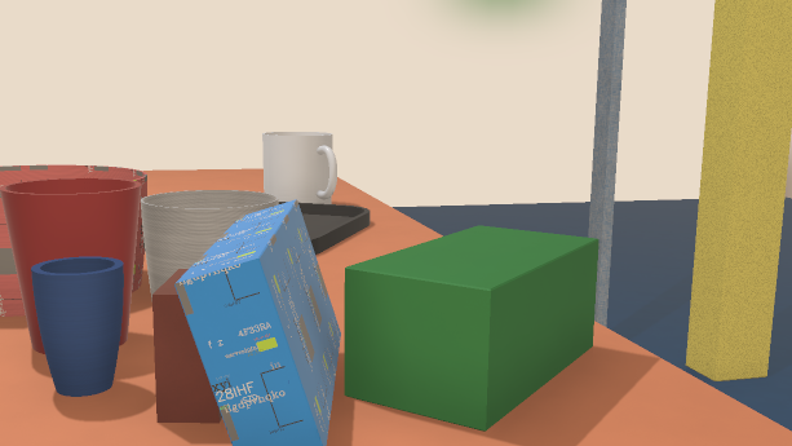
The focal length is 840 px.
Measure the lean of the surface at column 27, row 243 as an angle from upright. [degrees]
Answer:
7 deg.
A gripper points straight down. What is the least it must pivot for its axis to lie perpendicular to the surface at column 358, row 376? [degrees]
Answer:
90 deg.
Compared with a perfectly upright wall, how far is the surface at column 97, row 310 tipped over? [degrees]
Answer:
5 deg.
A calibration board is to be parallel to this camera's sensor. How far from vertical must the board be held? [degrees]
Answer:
10 deg.
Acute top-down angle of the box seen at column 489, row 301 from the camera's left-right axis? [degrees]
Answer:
59 deg.
